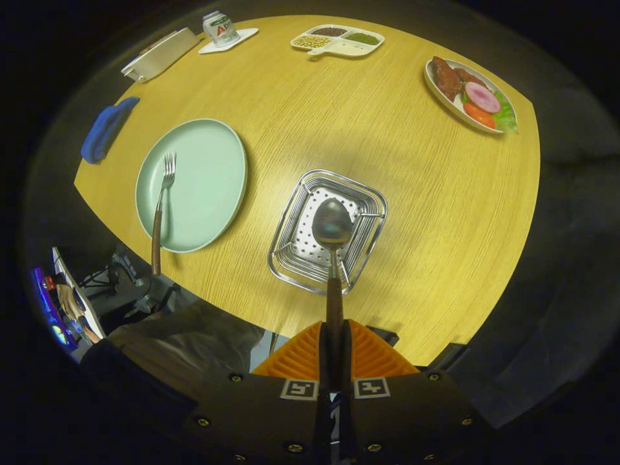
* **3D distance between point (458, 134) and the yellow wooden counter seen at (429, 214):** 16.7 centimeters
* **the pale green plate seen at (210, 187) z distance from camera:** 26.7 centimeters
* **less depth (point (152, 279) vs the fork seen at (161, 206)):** The fork seen at (161, 206)
